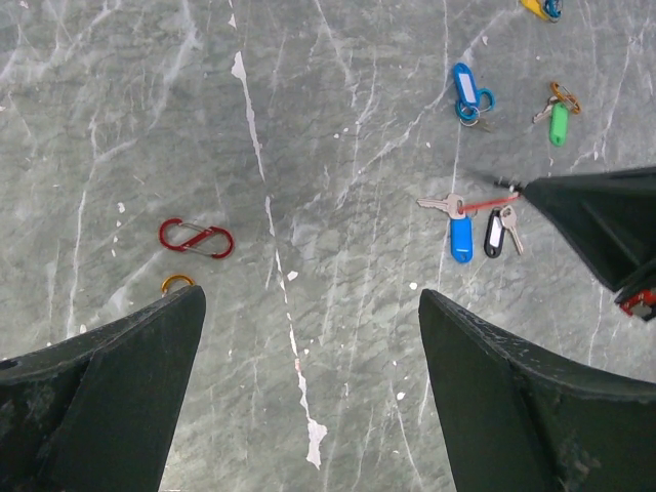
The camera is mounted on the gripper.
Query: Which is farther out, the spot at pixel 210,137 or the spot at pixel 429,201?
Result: The spot at pixel 429,201.
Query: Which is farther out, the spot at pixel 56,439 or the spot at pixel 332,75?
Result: The spot at pixel 332,75.
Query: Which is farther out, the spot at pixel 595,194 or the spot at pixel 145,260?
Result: The spot at pixel 145,260.
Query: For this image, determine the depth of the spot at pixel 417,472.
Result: About 13.6 inches.
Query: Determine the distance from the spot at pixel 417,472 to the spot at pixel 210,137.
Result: About 12.8 inches.
